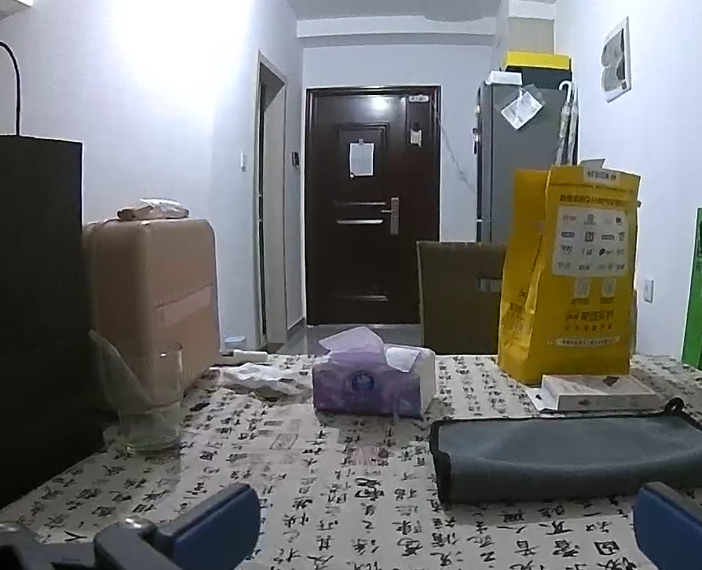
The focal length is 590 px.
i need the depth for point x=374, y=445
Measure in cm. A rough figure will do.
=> The camera is 59 centimeters from point x=374, y=445.
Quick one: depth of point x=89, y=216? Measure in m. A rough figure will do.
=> I'd estimate 3.06 meters.
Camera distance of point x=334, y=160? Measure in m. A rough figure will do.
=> That's 5.02 meters.
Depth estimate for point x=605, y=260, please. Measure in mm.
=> It's 745 millimeters away.
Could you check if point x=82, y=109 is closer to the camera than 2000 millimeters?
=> no
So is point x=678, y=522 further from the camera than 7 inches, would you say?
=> no
